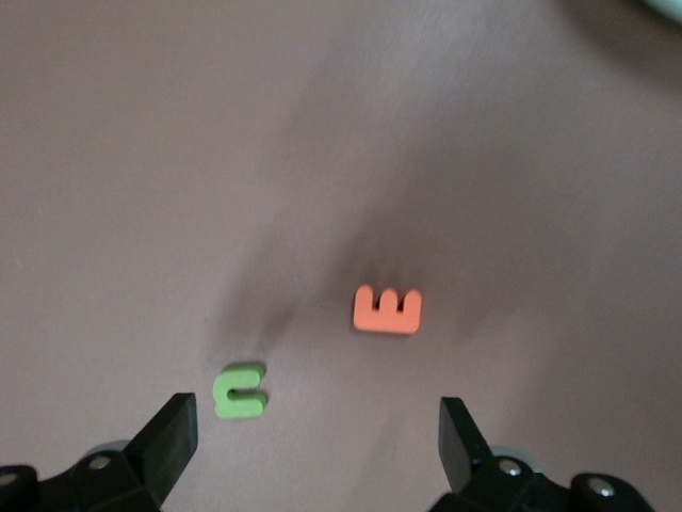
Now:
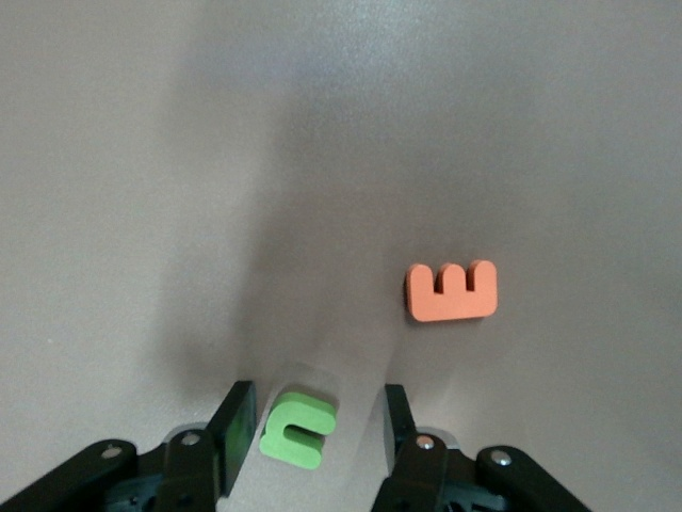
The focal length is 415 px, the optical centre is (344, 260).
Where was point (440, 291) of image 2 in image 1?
[377, 309]
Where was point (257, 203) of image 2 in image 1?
[255, 221]
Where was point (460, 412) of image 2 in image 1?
[381, 405]
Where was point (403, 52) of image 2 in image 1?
[379, 130]
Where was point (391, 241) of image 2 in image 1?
[348, 265]
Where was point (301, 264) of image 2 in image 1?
[279, 270]
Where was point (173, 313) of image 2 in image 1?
[181, 290]
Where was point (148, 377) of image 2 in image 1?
[155, 333]
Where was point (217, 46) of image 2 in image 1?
[246, 106]
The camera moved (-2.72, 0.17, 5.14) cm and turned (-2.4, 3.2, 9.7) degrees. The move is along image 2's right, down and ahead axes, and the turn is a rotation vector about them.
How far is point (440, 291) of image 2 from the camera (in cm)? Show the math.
In image 1: (377, 309)
Lens distortion: small
Corrected for the turn = (377, 309) rotated by (2.4, -3.2, -9.7) degrees = (360, 287)
Parallax in x = 360 - 440 = -80 px
Pixels from centre = 360 - 344 = 16 px
Depth = (focal length * move right - pixels from centre * move ahead) / parallax = (415 * (-2.72) - 16 * 5.14) / (-80) = (-1128.8 - 82.24) / (-80) = -1211.04 / (-80) = 15.1 cm
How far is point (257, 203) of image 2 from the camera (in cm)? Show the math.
In image 1: (255, 221)
Lens distortion: small
Corrected for the turn = (255, 221) rotated by (2.4, -3.2, -9.7) degrees = (223, 221)
Parallax in x = 223 - 257 = -34 px
Pixels from centre = 223 - 344 = -121 px
Depth = (focal length * move right - pixels from centre * move ahead) / parallax = (415 * (-2.72) - (-121) * 5.14) / (-34) = (-1128.8 - (-621.94)) / (-34) = -506.86 / (-34) = 14.9 cm
